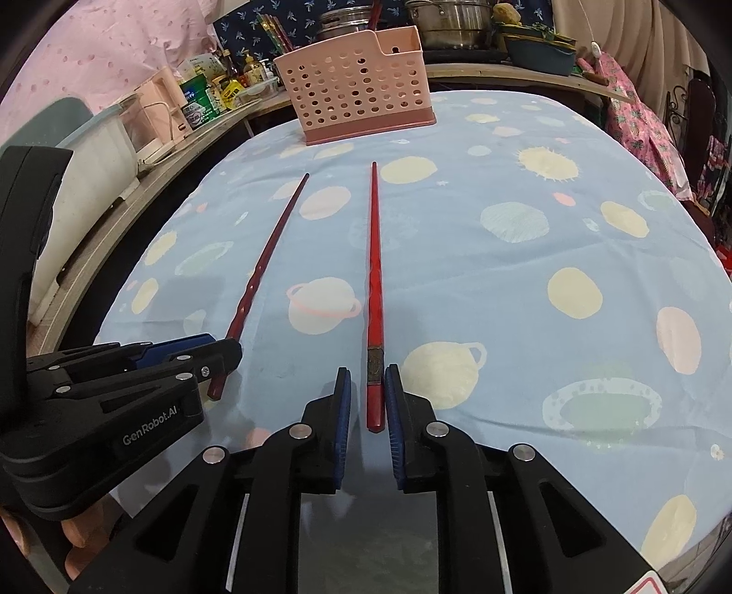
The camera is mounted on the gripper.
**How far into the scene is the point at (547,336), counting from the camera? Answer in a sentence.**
The camera sees the point at (547,336) at a depth of 11.9 centimetres.

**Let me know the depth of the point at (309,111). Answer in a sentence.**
Looking through the camera, the point at (309,111) is about 31.1 centimetres away.

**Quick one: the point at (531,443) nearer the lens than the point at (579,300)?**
Yep

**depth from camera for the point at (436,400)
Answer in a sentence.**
The distance between the lens and the point at (436,400) is 11.7 centimetres.

